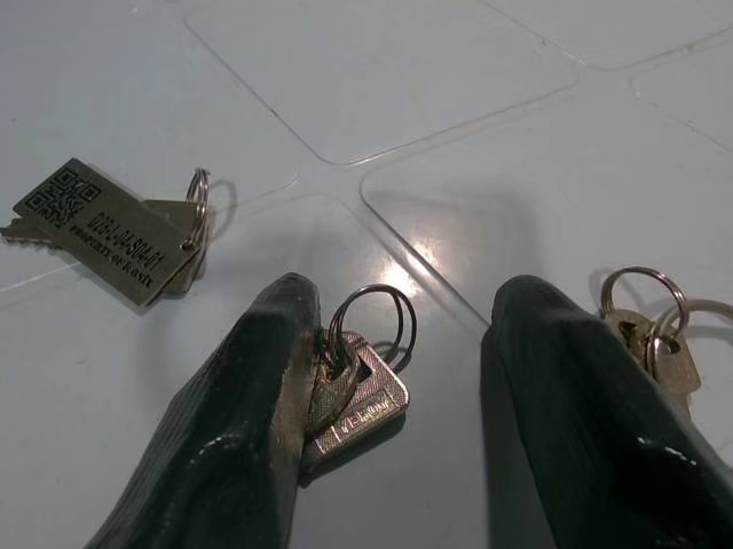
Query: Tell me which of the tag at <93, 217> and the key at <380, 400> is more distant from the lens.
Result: the tag
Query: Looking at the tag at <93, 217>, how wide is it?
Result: 2.1 cm
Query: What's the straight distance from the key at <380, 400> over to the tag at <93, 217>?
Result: 8.6 cm
